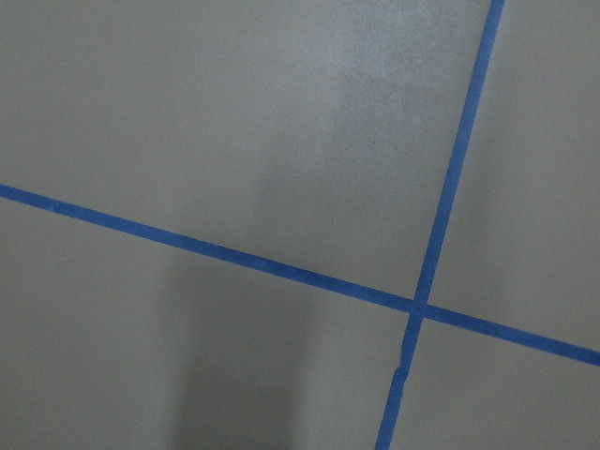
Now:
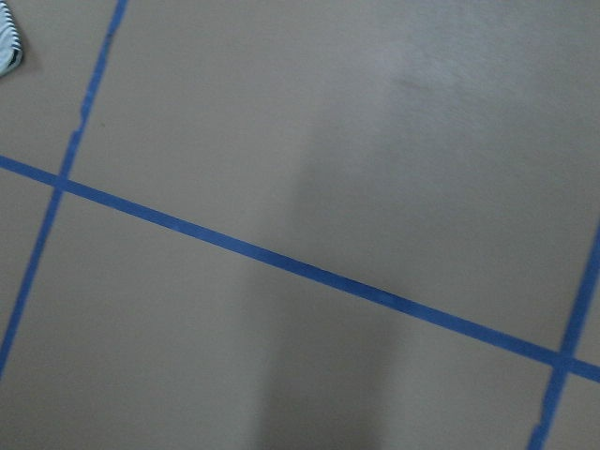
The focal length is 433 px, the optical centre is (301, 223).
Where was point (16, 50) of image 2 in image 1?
out of view
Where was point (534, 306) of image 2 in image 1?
[392, 260]
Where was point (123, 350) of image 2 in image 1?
out of view
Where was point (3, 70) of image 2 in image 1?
out of view
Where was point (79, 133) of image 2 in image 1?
out of view
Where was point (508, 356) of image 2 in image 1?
[371, 307]
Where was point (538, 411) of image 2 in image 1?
[399, 354]
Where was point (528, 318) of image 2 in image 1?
[387, 271]
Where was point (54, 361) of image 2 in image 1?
out of view
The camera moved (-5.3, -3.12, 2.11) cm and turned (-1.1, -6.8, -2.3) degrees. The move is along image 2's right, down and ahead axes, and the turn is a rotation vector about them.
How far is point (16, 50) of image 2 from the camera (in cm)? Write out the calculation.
In image 1: out of view, so can't triangulate
Depth ≈ 38.2 cm
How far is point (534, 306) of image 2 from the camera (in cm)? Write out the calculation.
In image 1: (392, 260)
Lens distortion: small
Corrected for the turn = (392, 260) rotated by (1.1, 6.8, 2.3) degrees = (446, 257)
Shift in x = 446 - 534 = -88 px
Pixels from centre = 446 - 301 = 145 px
Depth = (focal length * move right - pixels from centre * move ahead) / shift = (433 * (-5.3) - 145 * 2.11) / (-88) = (-2294.9 - 305.95) / (-88) = -2600.85 / (-88) = 29.6 cm
